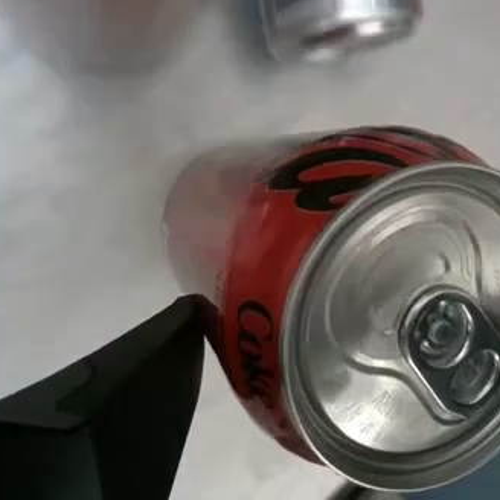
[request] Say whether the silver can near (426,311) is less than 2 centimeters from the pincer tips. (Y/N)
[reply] N
